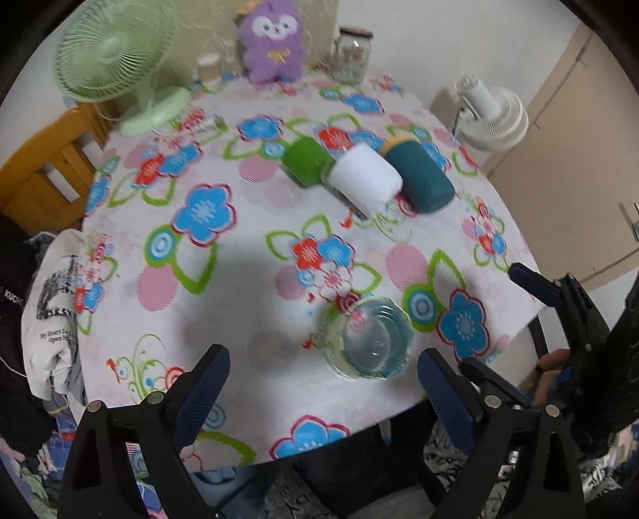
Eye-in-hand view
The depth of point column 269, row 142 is 32 centimeters.
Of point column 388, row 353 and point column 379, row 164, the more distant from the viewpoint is point column 379, row 164.
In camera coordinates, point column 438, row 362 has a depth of 9 centimeters.
